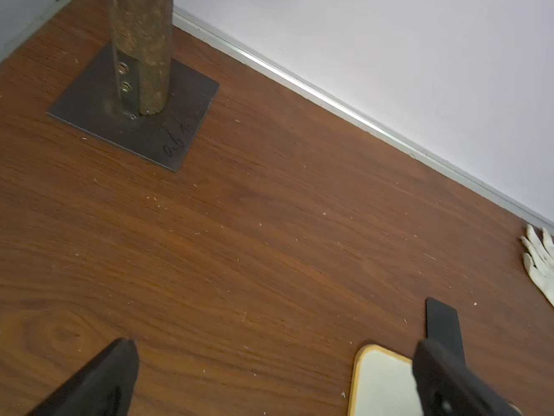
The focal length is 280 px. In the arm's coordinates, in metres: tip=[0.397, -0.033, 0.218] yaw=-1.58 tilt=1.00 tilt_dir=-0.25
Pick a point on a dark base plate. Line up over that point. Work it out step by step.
Dark base plate: at (158, 136)
Where the gripper would land: (199, 343)
Error right in the picture ≈ -0.073 m
Error up in the picture ≈ 0.200 m
Picture right, in the arm's axes = (cos(yaw), sin(yaw)) = (cos(-1.58), sin(-1.58)) = (-0.009, -1.000)
Picture up, in the arm's axes = (-sin(yaw), cos(yaw)) = (1.000, -0.009)
Move = error right × picture right + error up × picture up = -0.073 × (-0.009, -1.000) + 0.200 × (1.000, -0.009) = (0.201, 0.071) m
Target = tip + move = (0.397, -0.033) + (0.201, 0.071) = (0.598, 0.038) m
Distance to move = √(0.201² + 0.071²) = 0.213 m
Lined up before the move (within 0.02 m)? 0.213 ≥ 0.02, so no
